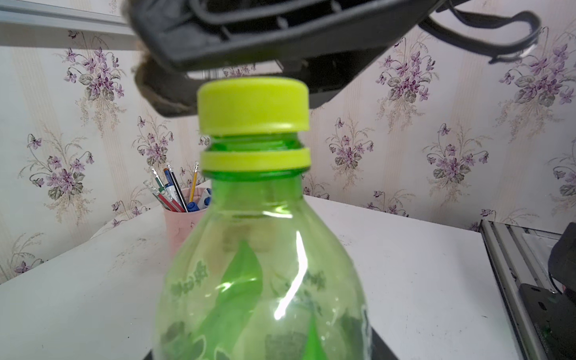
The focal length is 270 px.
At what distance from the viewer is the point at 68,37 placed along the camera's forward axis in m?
0.474

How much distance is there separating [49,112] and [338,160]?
0.644 m

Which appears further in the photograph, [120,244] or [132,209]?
[132,209]

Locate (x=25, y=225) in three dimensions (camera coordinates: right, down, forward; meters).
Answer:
(-0.464, 0.075, 0.439)

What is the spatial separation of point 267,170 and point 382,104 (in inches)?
25.86

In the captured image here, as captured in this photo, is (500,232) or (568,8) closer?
(568,8)

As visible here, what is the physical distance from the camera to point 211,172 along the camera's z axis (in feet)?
0.237

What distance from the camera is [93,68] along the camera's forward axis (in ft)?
1.702

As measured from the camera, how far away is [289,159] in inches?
2.80

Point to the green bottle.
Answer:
(256,297)

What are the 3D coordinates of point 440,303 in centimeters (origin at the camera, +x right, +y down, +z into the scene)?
(22.3, 17.1, 40.5)

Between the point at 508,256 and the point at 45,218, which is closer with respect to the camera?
the point at 45,218

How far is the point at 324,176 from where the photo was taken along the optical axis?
77.3 centimetres

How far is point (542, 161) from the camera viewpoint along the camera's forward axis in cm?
57.1

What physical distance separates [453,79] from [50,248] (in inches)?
34.40

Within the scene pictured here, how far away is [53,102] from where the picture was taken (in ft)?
1.526

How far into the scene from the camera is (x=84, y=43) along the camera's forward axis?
50.0 cm

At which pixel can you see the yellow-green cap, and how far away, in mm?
[252,107], 67 mm

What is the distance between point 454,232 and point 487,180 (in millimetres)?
139
